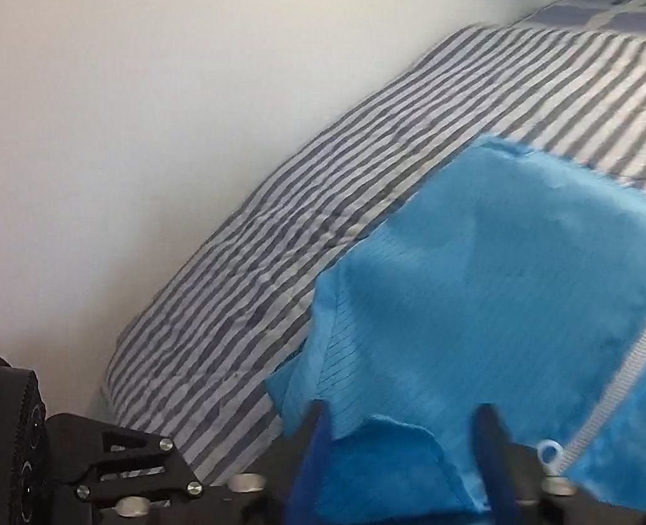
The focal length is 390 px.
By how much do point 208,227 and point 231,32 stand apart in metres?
0.217

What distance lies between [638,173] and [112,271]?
488 millimetres

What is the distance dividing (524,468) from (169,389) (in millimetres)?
304

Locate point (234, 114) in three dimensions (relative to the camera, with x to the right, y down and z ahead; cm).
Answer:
(-9.9, -15.8, 39.5)

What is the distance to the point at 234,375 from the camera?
0.271 meters

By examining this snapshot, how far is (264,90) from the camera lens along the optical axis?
0.397 meters

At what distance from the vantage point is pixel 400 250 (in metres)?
0.205

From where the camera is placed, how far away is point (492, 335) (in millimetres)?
146

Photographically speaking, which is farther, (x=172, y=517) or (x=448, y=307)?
(x=448, y=307)

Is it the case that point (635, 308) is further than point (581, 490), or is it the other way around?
point (635, 308)

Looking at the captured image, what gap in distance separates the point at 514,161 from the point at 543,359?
0.110 metres

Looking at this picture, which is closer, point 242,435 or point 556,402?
point 556,402

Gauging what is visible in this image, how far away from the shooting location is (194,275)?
0.393 m

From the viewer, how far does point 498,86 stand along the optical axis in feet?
1.033

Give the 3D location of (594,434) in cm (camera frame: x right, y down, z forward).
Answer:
(9.0, 5.7, 9.9)

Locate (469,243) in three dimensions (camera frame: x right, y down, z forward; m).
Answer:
(0.069, -0.010, 0.178)

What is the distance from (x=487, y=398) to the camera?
0.440 ft

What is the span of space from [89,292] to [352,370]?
350 mm

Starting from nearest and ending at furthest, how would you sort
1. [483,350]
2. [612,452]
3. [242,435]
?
[612,452] → [483,350] → [242,435]

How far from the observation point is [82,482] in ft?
0.341

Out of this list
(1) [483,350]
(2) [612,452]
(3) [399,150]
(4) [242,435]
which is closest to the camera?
(2) [612,452]

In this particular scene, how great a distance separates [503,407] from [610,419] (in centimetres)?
4.2

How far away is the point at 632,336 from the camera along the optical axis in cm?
10.5
